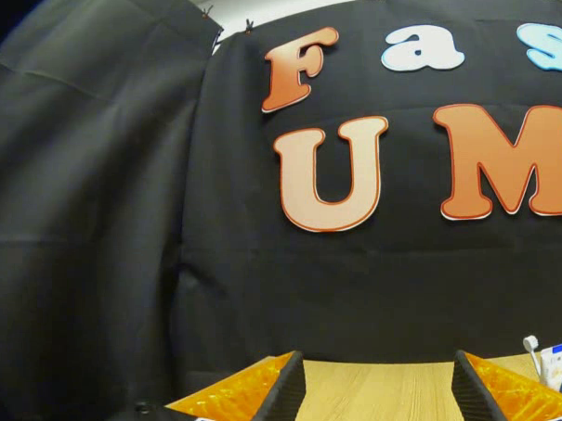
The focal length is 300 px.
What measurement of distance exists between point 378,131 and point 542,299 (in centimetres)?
56.5

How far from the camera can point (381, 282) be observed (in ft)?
1.891

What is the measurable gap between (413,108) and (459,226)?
1.101 ft

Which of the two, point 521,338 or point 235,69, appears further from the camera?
point 235,69

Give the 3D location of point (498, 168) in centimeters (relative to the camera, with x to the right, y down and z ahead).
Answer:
(43.7, -11.2, 48.7)

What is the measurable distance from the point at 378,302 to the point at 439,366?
0.210 m

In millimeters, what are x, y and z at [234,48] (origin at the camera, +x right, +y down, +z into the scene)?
(-221, -656, 931)

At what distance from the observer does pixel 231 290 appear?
75.3 centimetres

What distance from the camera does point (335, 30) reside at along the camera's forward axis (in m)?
0.766

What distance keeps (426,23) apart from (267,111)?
0.551m

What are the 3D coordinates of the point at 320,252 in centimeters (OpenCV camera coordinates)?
(8.8, 10.7, 65.3)

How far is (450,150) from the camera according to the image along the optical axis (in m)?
0.554

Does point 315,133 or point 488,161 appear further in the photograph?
point 315,133

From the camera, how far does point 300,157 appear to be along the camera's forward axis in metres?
0.721

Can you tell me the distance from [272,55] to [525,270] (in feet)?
3.219

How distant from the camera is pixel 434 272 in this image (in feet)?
1.725

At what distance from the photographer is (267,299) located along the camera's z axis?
0.701 metres

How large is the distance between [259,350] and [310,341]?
6.04 inches

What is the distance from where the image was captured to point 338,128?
2.255ft

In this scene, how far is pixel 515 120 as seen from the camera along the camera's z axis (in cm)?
48.4

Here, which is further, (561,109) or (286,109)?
(286,109)
